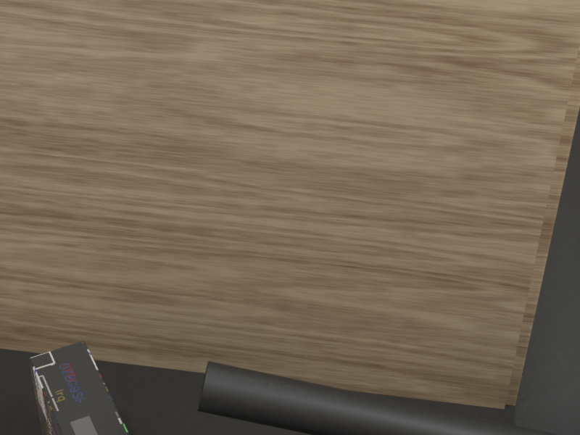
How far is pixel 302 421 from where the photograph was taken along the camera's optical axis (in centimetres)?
52.3

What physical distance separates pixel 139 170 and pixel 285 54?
0.101 meters

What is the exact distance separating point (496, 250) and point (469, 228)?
19 millimetres

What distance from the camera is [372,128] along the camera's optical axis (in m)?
0.561

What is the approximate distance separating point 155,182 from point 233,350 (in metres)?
0.119

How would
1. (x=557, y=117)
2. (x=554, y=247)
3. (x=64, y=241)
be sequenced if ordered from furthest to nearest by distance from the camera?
(x=554, y=247) → (x=64, y=241) → (x=557, y=117)

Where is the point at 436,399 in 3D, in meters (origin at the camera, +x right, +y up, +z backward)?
(0.079, -0.098, -0.674)

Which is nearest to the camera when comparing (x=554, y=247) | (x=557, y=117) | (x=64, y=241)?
(x=557, y=117)

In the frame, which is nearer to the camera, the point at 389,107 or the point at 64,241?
the point at 389,107

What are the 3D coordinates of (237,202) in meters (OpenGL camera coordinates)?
(-0.025, 0.007, -0.601)

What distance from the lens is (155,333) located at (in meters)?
0.671

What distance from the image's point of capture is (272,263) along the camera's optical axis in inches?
24.59

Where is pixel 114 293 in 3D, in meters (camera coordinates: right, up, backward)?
(-0.092, -0.040, -0.656)

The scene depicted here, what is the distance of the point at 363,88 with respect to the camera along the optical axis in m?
0.547

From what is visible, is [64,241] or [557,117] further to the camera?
[64,241]

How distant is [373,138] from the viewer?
56.4cm

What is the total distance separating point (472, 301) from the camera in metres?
0.623

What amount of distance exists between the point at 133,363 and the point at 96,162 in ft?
0.466

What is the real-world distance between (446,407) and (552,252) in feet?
0.475

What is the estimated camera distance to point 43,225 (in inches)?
24.79

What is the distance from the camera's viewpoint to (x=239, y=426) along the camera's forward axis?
660mm

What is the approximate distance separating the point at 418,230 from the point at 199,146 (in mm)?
112

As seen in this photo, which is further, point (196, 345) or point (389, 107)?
point (196, 345)
